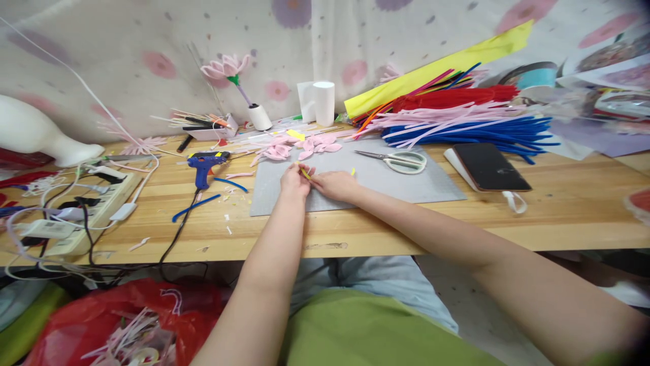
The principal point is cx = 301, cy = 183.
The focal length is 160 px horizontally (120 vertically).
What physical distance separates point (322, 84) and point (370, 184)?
38.5 centimetres

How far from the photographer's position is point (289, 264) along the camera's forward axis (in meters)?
0.247

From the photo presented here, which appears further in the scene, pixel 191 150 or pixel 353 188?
pixel 191 150

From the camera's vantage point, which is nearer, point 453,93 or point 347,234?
point 347,234

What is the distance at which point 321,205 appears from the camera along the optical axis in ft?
1.153

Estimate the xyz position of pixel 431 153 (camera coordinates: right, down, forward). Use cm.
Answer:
(33.4, -10.1, 41.5)

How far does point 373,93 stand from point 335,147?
258 millimetres

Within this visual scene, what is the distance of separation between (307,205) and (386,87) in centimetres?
51.6

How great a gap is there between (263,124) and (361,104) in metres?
0.323

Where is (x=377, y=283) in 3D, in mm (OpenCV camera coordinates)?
(154, 272, 329)

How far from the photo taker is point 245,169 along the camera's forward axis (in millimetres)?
463

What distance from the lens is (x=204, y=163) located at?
1.342 ft

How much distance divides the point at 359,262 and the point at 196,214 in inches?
16.10

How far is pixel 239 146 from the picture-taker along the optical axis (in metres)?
0.536

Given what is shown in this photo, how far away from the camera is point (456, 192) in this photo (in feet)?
1.099

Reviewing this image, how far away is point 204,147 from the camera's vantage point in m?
0.592

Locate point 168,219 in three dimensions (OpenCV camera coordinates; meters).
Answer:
(-0.327, 0.119, 0.395)

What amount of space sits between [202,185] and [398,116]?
0.556 m

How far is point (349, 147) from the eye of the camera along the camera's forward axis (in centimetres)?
45.8

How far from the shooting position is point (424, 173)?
373 millimetres

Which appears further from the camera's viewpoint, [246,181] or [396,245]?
[246,181]

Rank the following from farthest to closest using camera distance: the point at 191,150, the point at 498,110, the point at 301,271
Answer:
the point at 191,150
the point at 498,110
the point at 301,271

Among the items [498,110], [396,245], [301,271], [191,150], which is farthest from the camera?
[191,150]
